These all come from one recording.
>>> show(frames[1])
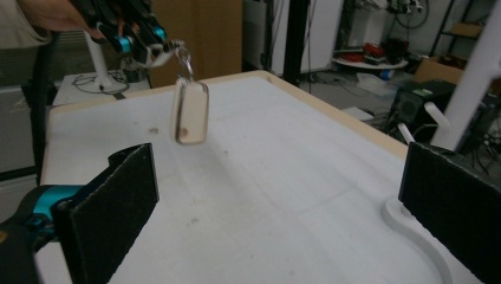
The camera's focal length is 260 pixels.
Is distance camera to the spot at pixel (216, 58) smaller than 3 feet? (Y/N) N.
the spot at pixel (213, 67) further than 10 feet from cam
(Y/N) N.
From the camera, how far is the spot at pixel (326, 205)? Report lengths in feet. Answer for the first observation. 1.1 feet.
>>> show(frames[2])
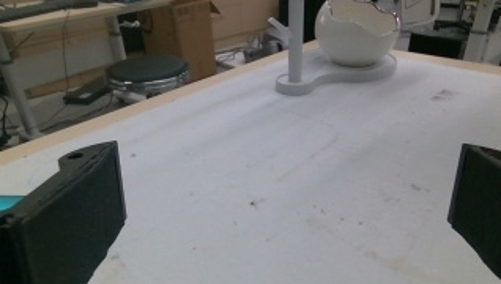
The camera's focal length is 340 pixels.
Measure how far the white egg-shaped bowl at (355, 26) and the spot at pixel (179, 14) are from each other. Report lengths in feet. 6.0 feet.
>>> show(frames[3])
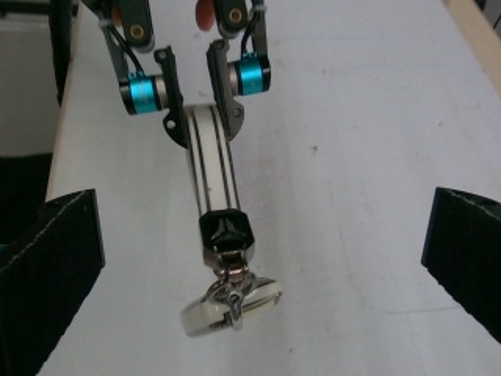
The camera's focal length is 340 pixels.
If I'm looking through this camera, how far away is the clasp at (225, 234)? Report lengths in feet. 0.4 feet.
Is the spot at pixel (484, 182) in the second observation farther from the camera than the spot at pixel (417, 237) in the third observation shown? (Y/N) N.
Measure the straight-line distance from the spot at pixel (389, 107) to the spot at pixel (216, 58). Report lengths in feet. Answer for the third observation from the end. 4.8 feet.
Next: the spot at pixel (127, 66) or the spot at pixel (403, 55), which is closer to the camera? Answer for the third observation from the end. The spot at pixel (127, 66).
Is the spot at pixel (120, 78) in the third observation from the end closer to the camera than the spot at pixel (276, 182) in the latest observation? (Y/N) N.
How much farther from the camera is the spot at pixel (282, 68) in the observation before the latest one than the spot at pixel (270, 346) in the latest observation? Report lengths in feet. 1.1 feet.
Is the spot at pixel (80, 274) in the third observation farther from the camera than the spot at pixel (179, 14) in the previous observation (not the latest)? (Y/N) N.
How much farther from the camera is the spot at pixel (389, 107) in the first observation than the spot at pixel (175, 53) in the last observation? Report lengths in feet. 5.5 feet.
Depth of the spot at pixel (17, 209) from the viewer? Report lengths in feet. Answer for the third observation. 1.3 feet.
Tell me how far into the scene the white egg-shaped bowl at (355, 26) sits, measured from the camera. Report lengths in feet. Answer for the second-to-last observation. 1.7 feet.
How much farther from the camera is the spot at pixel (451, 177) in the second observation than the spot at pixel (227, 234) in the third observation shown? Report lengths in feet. 0.7 feet.
